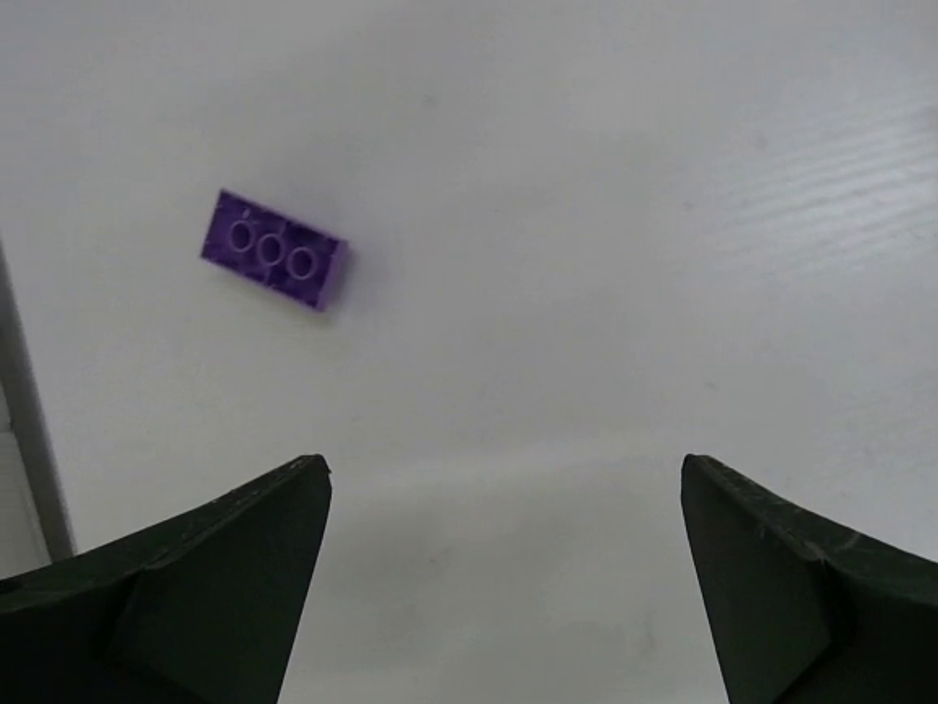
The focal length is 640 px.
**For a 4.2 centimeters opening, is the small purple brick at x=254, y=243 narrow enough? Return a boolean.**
true

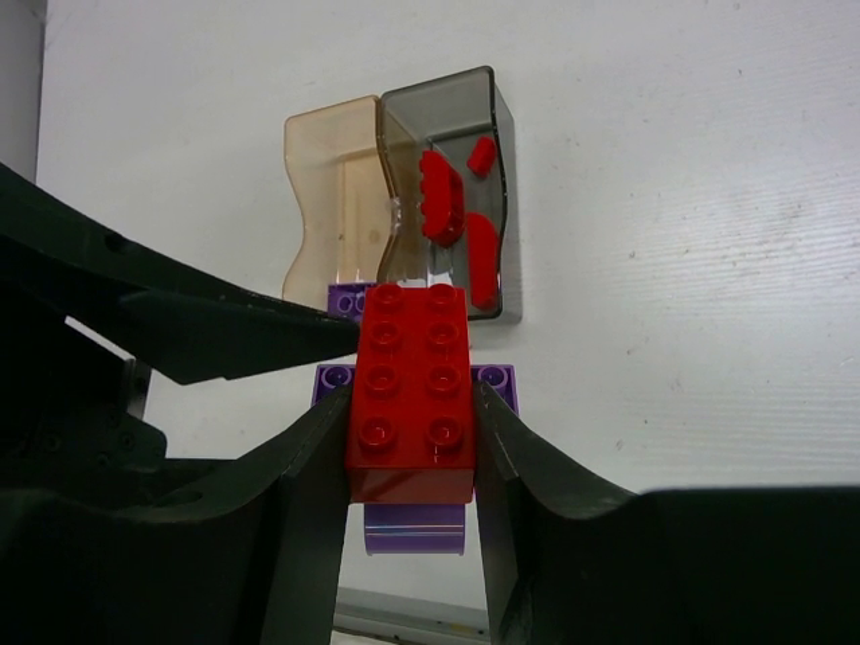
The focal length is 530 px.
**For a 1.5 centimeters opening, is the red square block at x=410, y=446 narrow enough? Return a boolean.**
false

